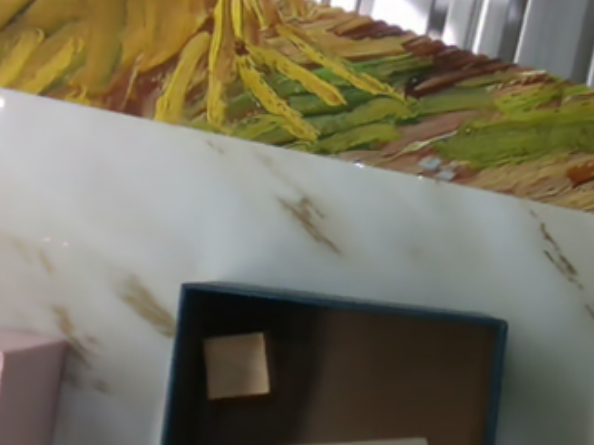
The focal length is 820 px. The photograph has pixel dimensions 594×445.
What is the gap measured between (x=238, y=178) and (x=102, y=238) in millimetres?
79

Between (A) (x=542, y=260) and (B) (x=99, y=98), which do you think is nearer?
(A) (x=542, y=260)

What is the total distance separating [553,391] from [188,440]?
19.1 cm

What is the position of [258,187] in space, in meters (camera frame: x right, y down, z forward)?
(-0.020, -0.018, 0.439)

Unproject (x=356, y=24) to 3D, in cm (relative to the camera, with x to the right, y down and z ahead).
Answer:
(3.2, -10.5, 43.9)

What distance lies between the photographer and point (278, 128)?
1.446 ft

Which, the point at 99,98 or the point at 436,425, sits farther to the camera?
the point at 99,98

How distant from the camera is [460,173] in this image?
0.429 m

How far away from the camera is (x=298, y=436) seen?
42.7 centimetres

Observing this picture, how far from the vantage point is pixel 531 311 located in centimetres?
42.0

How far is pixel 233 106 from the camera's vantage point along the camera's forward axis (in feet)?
1.453

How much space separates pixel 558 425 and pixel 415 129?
172 mm

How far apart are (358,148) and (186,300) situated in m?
0.128

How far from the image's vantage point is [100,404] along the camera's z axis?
1.444ft

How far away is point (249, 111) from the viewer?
1.451ft

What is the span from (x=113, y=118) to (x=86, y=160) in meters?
0.027

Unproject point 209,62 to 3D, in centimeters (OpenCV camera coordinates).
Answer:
(-4.6, -8.5, 44.5)

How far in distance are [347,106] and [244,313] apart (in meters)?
0.122

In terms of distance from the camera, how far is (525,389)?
16.48 inches

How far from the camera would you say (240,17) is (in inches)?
17.39
